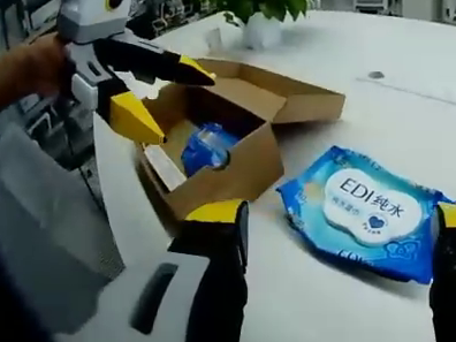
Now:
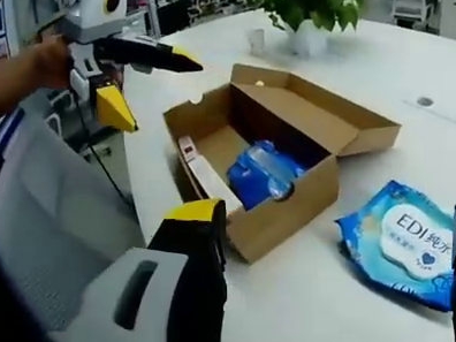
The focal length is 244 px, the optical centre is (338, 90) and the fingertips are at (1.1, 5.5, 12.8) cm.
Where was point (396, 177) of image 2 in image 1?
[339, 143]
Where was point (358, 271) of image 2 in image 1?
[304, 240]
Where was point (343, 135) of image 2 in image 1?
[278, 104]
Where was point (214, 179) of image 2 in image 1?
[167, 163]
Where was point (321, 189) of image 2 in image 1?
[260, 158]
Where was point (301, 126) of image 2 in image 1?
[247, 105]
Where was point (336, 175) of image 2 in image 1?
[276, 145]
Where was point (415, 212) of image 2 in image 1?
[359, 175]
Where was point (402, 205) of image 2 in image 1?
[346, 170]
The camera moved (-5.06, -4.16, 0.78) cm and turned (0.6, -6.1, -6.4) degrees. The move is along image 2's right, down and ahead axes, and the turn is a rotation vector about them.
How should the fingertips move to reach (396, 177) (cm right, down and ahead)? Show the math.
Same point in image 1: (339, 143)
Lens distortion: too large to triangulate
Estimated depth ~ 35.0 cm
Right of the camera ~ 9.0 cm
Down from the camera ~ 13.3 cm
Offset = (right, down, depth) - fingertips = (9.0, 13.3, 35.0) - (1.1, 5.5, 12.8) = (7.9, 7.8, 22.2) cm
If I closed now, would that point be between the fingertips? no
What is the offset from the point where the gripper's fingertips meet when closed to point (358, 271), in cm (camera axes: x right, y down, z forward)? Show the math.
Same point in image 1: (304, 240)
Lens distortion: too large to triangulate
Estimated depth ~ 22.2 cm
Right of the camera ~ 2.3 cm
Down from the camera ~ 20.5 cm
Offset = (right, down, depth) - fingertips = (2.3, 20.5, 22.2) - (1.1, 5.5, 12.8) = (1.2, 15.0, 9.4) cm
If I closed now, would that point be between the fingertips? no
